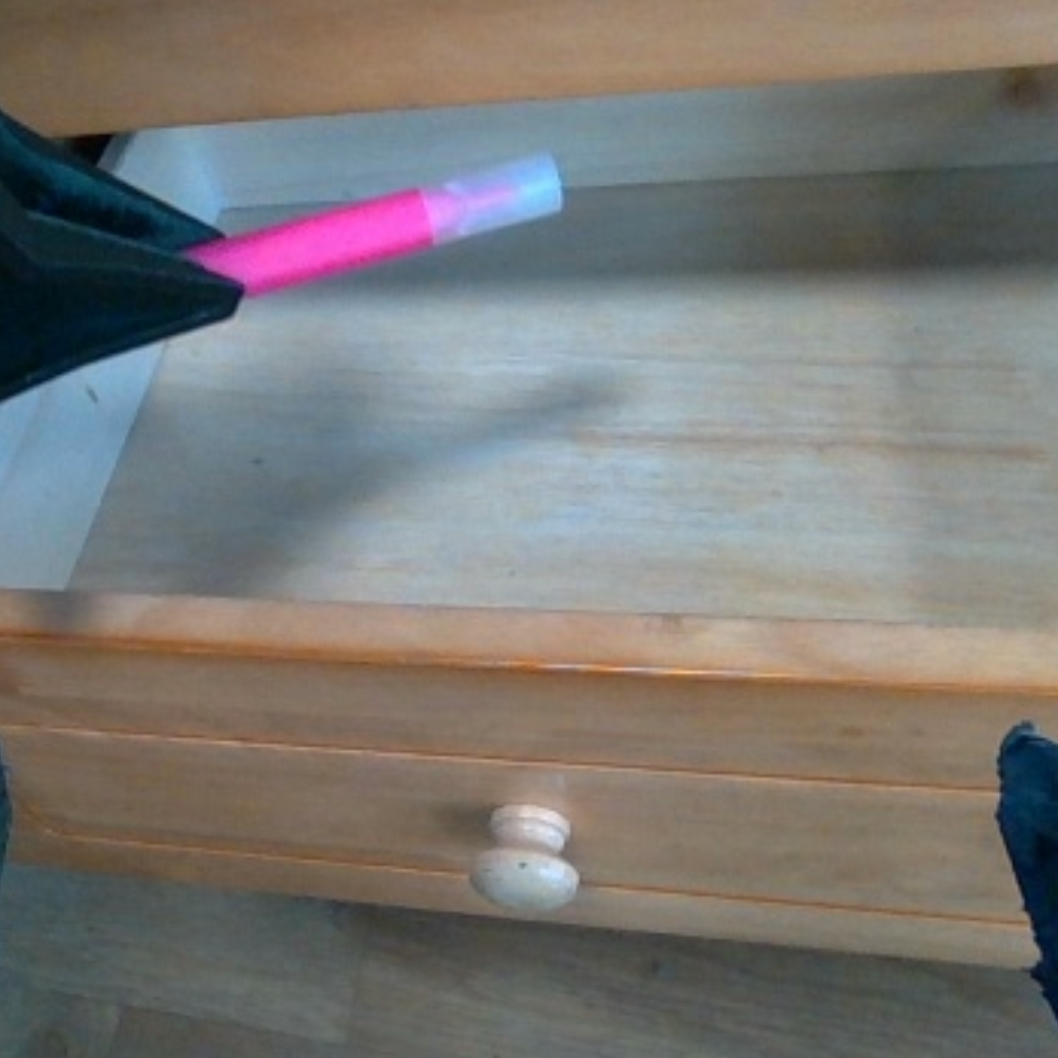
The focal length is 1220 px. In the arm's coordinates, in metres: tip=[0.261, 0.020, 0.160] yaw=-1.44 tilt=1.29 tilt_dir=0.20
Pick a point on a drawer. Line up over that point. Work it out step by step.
Drawer: pixel (885, 428)
Where the gripper would land: below the image
Gap right in the image: about 0.105 m
Gap up in the image: about 0.224 m
Image right, in the arm's axes = (cos(yaw), sin(yaw)) = (cos(-1.44), sin(-1.44)) = (0.130, -0.991)
Image up, in the arm's axes = (-sin(yaw), cos(yaw)) = (0.991, 0.130)
Move = gap right * image right + gap up * image up = 0.105 * (0.130, -0.991) + 0.224 * (0.991, 0.130) = (0.236, -0.075) m
Goal = tip + move = (0.261, 0.020) + (0.236, -0.075) = (0.497, -0.055) m
Distance to move = sqrt(0.236^2 + (-0.075)^2) = 0.248 m
Lined up already (within 0.02 m)? 0.248 >= 0.02, so no
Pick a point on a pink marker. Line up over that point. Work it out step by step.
Pink marker: pixel (413, 221)
Where the gripper would land: below the image
Gap right in the image: about -0.022 m
Gap up in the image: about 0.205 m
Image right, in the arm's axes = (cos(yaw), sin(yaw)) = (cos(-1.44), sin(-1.44)) = (0.130, -0.991)
Image up, in the arm's axes = (-sin(yaw), cos(yaw)) = (0.991, 0.130)
Move = gap right * image right + gap up * image up = -0.022 * (0.130, -0.991) + 0.205 * (0.991, 0.130) = (0.200, 0.048) m
Goal = tip + move = (0.261, 0.020) + (0.200, 0.048) = (0.461, 0.068) m
Distance to move = sqrt(0.200^2 + 0.048^2) = 0.206 m
Lined up already (within 0.02 m)? 0.206 >= 0.02, so no
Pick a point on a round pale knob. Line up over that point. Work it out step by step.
Round pale knob: pixel (525, 876)
Where the gripper would land: below the image
Gap right in the image: about -0.014 m
Gap up in the image: about 0.070 m
Image right, in the arm's axes = (cos(yaw), sin(yaw)) = (cos(-1.44), sin(-1.44)) = (0.130, -0.991)
Image up, in the arm's axes = (-sin(yaw), cos(yaw)) = (0.991, 0.130)
Move = gap right * image right + gap up * image up = -0.014 * (0.130, -0.991) + 0.070 * (0.991, 0.130) = (0.068, 0.023) m
Goal = tip + move = (0.261, 0.020) + (0.068, 0.023) = (0.329, 0.043) m
Distance to move = sqrt(0.068^2 + 0.023^2) = 0.072 m
Lined up already (within 0.02 m)? 0.072 >= 0.02, so no
